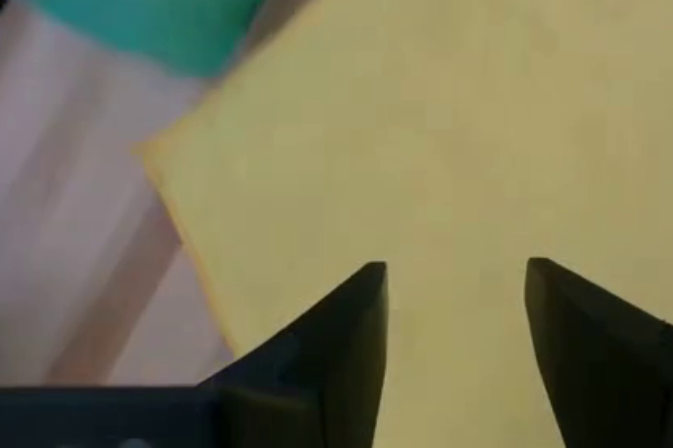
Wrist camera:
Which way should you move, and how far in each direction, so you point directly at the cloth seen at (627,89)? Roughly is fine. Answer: right by 7 centimetres / up by 3 centimetres
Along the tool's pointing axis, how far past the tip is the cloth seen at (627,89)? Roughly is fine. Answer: about 10 centimetres
